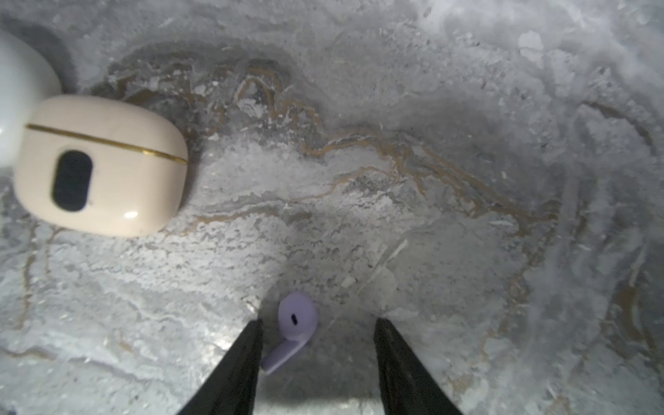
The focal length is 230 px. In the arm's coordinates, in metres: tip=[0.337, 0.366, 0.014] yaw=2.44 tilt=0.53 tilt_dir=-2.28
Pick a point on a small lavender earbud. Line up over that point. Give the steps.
Small lavender earbud: at (298, 313)
Where the gripper would land: (317, 331)
Gap right in the picture ~ -0.008 m
Gap up in the picture ~ 0.008 m
Picture right, in the arm's axes = (cos(yaw), sin(yaw)) = (cos(2.44), sin(2.44)) = (-0.764, 0.645)
Picture up, in the arm's axes = (-sin(yaw), cos(yaw)) = (-0.645, -0.764)
Move = gap right * picture right + gap up * picture up = -0.008 * (-0.764, 0.645) + 0.008 * (-0.645, -0.764) = (0.001, -0.011) m
Target = tip + move = (0.337, 0.366) + (0.001, -0.011) = (0.338, 0.355) m
Length of the move = sqrt(0.001**2 + (-0.011)**2) = 0.011 m
Lined up before the move (within 0.02 m)? 0.011 < 0.02, so yes
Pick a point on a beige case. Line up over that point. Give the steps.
Beige case: at (135, 147)
Where the gripper would land: (317, 331)
Gap right in the picture ~ -0.061 m
Gap up in the picture ~ 0.066 m
Picture right, in the arm's axes = (cos(yaw), sin(yaw)) = (cos(2.44), sin(2.44)) = (-0.764, 0.645)
Picture up, in the arm's axes = (-sin(yaw), cos(yaw)) = (-0.645, -0.764)
Move = gap right * picture right + gap up * picture up = -0.061 * (-0.764, 0.645) + 0.066 * (-0.645, -0.764) = (0.004, -0.090) m
Target = tip + move = (0.337, 0.366) + (0.004, -0.090) = (0.341, 0.276) m
Length of the move = sqrt(0.004**2 + (-0.090)**2) = 0.090 m
Lined up before the move (within 0.02 m)? 0.090 >= 0.02, so no
